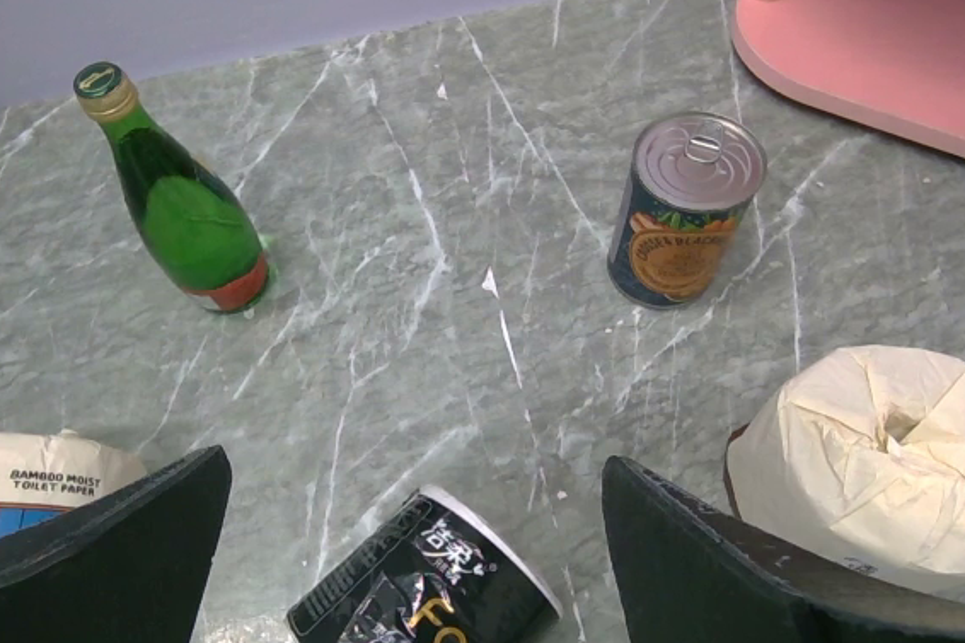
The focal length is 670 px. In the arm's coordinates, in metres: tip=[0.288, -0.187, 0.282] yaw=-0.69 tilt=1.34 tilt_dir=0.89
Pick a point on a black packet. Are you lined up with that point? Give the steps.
Black packet: pixel (425, 633)
Spot straight below the gripper: (442, 594)
Offset right in the picture ≈ -0.008 m
Offset up in the picture ≈ -0.017 m
Picture right, in the arm's axes = (cos(yaw), sin(yaw)) = (cos(-0.69), sin(-0.69)) = (0.771, -0.637)
Picture up, in the arm's axes = (-sin(yaw), cos(yaw)) = (0.637, 0.771)
Move = offset right × picture right + offset up × picture up = -0.008 × (0.771, -0.637) + (-0.017) × (0.637, 0.771) = (-0.017, -0.008) m
Target = tip + move = (0.288, -0.187) + (-0.017, -0.008) = (0.271, -0.195) m
Length of the move = √((-0.017)² + (-0.008)²) = 0.019 m
Lined up (within 0.02 m)? 0.019 < 0.02, so yes
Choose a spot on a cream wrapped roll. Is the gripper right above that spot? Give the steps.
Cream wrapped roll: pixel (885, 471)
Spot straight below the gripper: (442, 594)
Offset right in the picture ≈ 0.189 m
Offset up in the picture ≈ 0.044 m
Picture right, in the arm's axes = (cos(yaw), sin(yaw)) = (cos(-0.69), sin(-0.69)) = (0.771, -0.637)
Picture up, in the arm's axes = (-sin(yaw), cos(yaw)) = (0.637, 0.771)
Move = offset right × picture right + offset up × picture up = 0.189 × (0.771, -0.637) + 0.044 × (0.637, 0.771) = (0.174, -0.086) m
Target = tip + move = (0.288, -0.187) + (0.174, -0.086) = (0.462, -0.273) m
Length of the move = √(0.174² + (-0.086)²) = 0.194 m
Lined up (within 0.02 m)? 0.194 ≥ 0.02, so no
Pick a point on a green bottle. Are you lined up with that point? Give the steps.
Green bottle: pixel (186, 215)
Spot straight below the gripper: (442, 594)
Offset right in the picture ≈ -0.157 m
Offset up in the picture ≈ 0.220 m
Picture right, in the arm's axes = (cos(yaw), sin(yaw)) = (cos(-0.69), sin(-0.69)) = (0.771, -0.637)
Picture up, in the arm's axes = (-sin(yaw), cos(yaw)) = (0.637, 0.771)
Move = offset right × picture right + offset up × picture up = -0.157 × (0.771, -0.637) + 0.220 × (0.637, 0.771) = (0.019, 0.270) m
Target = tip + move = (0.288, -0.187) + (0.019, 0.270) = (0.307, 0.083) m
Length of the move = √(0.019² + 0.270²) = 0.271 m
Lined up (within 0.02 m)? 0.271 ≥ 0.02, so no
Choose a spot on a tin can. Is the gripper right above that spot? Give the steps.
Tin can: pixel (684, 208)
Spot straight below the gripper: (442, 594)
Offset right in the picture ≈ 0.132 m
Offset up in the picture ≈ 0.204 m
Picture right, in the arm's axes = (cos(yaw), sin(yaw)) = (cos(-0.69), sin(-0.69)) = (0.771, -0.637)
Picture up, in the arm's axes = (-sin(yaw), cos(yaw)) = (0.637, 0.771)
Move = offset right × picture right + offset up × picture up = 0.132 × (0.771, -0.637) + 0.204 × (0.637, 0.771) = (0.232, 0.073) m
Target = tip + move = (0.288, -0.187) + (0.232, 0.073) = (0.520, -0.114) m
Length of the move = √(0.232² + 0.073²) = 0.243 m
Lined up (within 0.02 m)? 0.243 ≥ 0.02, so no
